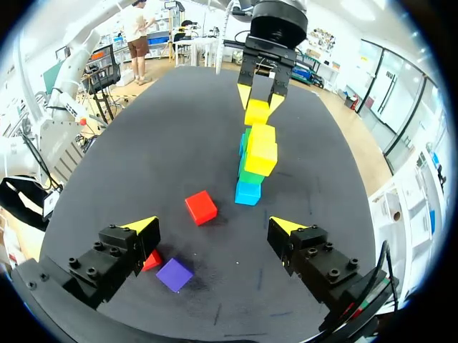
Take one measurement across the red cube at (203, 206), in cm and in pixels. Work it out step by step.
Real size ≈ 2.9 cm
Opposite edges: (190, 213), (212, 202)
Size in pixels = √((212 - 190)² + (213 - 202)²) = 25 px
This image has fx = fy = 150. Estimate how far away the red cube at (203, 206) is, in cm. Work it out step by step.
Depth = focal length · real size / size in pixels = 150 · 2.9 / 25 = 17.4 cm
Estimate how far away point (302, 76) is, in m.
2.920
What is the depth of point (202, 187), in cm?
22.5
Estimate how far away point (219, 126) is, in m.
0.316
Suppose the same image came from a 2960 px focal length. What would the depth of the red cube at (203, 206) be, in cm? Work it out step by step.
Depth = focal length · real size / size in pixels = 2960 · 2.9 / 25 = 343.4 cm
